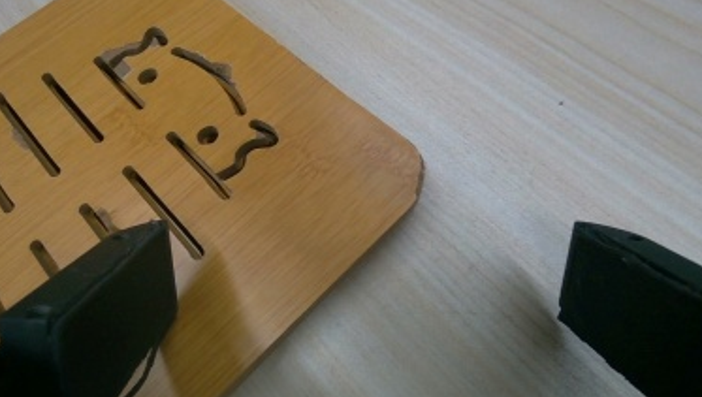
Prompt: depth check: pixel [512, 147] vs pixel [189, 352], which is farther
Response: Probably pixel [512, 147].

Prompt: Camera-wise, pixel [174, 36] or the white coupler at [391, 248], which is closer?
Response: I can't see the white coupler here.

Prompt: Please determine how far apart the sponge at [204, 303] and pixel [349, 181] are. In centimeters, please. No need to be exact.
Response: I can't spot any sponge.

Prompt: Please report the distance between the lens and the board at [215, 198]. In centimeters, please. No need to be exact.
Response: 11 centimeters from the camera.

